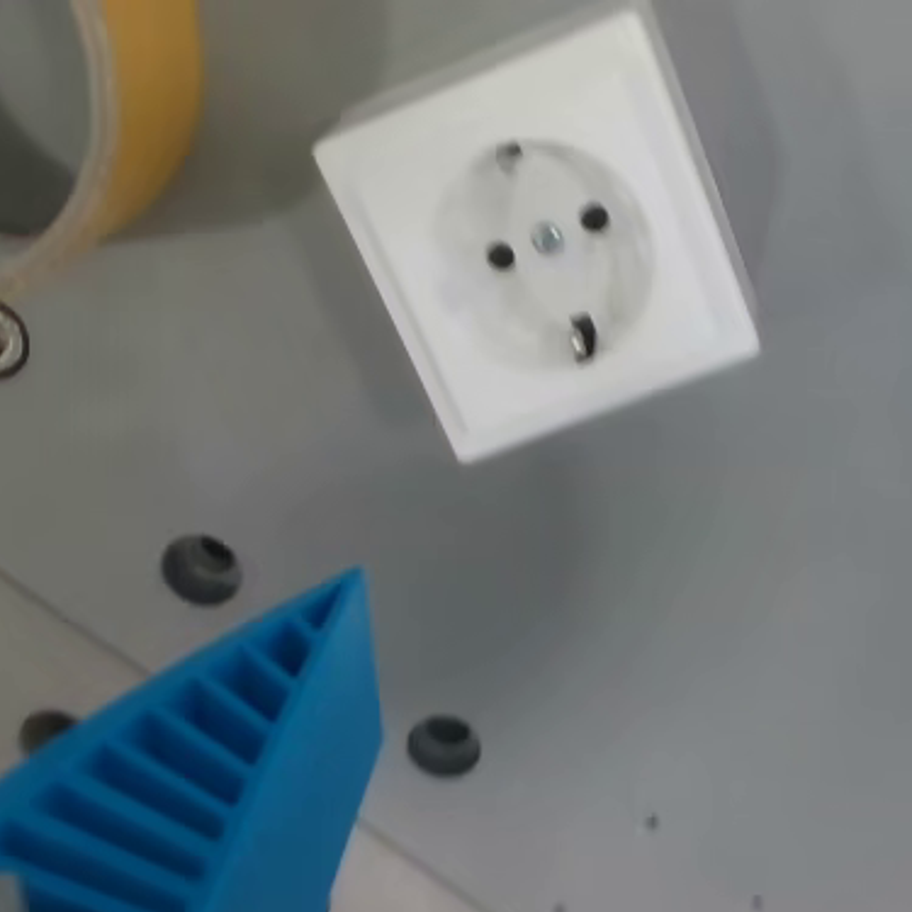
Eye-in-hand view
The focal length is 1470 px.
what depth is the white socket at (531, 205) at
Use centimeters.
about 27.2 centimeters
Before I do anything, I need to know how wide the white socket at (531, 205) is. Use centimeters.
about 6.2 centimeters
